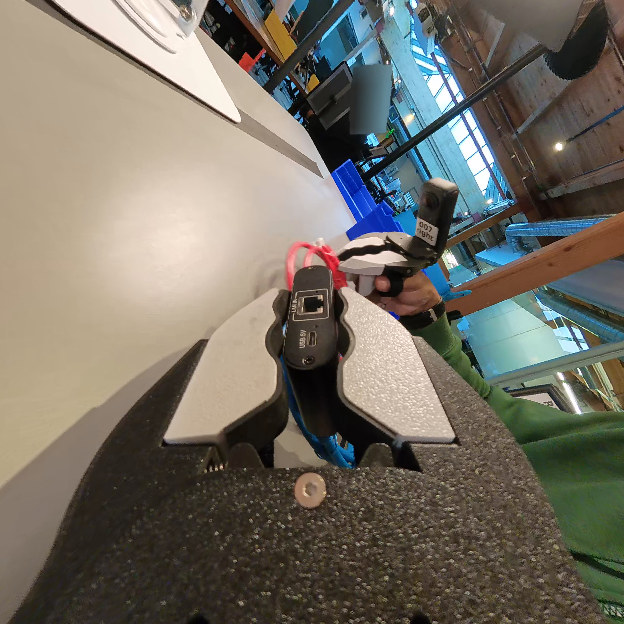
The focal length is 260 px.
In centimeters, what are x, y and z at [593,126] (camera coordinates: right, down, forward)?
(368.9, -243.1, 343.3)

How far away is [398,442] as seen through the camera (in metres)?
0.06

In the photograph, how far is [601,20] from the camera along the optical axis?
39.62 inches

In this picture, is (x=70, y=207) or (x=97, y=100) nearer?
(x=70, y=207)

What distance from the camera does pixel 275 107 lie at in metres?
0.56

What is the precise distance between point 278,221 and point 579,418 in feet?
1.56

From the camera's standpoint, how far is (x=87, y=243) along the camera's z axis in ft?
0.42

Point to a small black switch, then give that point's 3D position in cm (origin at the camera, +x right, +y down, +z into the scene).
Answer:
(312, 320), at (0.0, 0.4, 11.5)

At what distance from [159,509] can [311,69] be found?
3.18m

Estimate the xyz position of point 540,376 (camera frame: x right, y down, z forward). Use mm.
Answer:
(2375, 668, 2724)

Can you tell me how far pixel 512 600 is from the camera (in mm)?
38

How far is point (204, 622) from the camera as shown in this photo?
38 mm

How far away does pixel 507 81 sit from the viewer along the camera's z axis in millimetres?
4602

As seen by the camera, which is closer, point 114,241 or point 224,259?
point 114,241

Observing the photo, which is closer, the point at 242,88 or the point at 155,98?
the point at 155,98

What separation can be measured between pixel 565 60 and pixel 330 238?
169.4cm

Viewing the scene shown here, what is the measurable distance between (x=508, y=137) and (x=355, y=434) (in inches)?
273.34

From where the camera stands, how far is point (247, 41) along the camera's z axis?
165.7 cm
